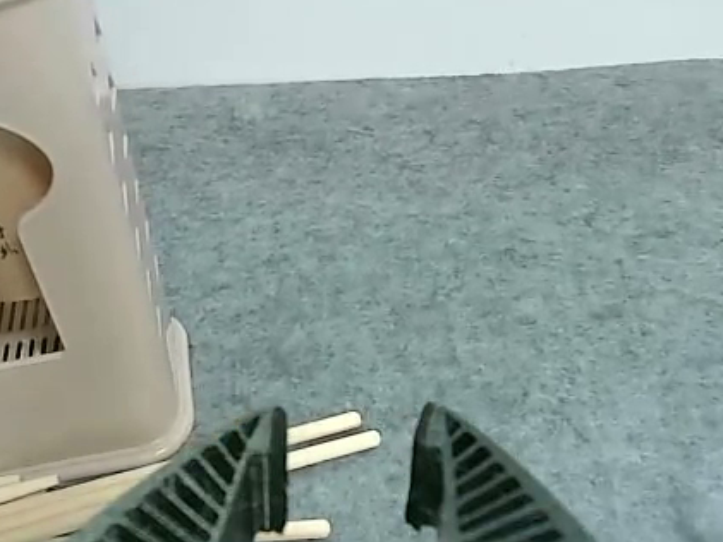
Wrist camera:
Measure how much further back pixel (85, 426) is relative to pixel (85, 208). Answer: 1.9 inches
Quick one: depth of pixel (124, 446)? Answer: 9.9 inches
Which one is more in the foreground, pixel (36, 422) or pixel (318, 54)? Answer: Pixel (36, 422)
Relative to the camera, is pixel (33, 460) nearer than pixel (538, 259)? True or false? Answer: True
